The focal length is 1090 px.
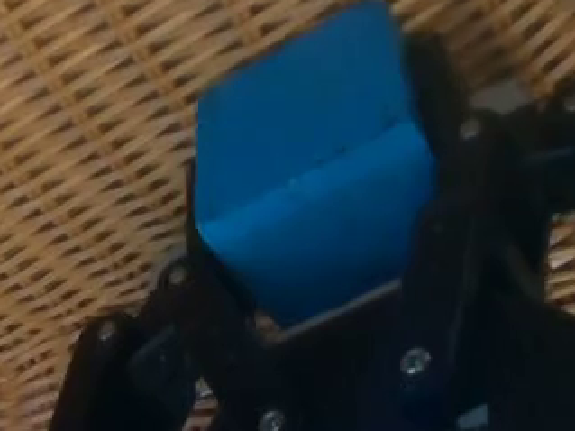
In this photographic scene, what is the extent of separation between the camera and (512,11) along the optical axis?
259mm

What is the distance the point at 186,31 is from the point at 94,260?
80 millimetres

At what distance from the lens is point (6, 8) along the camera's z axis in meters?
0.26

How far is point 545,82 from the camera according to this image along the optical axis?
26.9 centimetres

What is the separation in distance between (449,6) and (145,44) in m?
0.07

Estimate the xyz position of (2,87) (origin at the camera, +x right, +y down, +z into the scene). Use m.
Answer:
(-0.071, -0.032, 0.272)

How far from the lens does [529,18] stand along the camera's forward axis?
25.9 cm

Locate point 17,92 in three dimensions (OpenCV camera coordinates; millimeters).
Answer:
(-68, -31, 274)

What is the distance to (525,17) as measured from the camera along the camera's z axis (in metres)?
0.26

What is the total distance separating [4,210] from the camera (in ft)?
0.98

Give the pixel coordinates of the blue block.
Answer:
(318, 181)

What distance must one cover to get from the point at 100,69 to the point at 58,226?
0.177 ft

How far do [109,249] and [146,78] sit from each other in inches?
2.29

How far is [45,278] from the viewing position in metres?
0.31

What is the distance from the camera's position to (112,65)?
0.27 meters
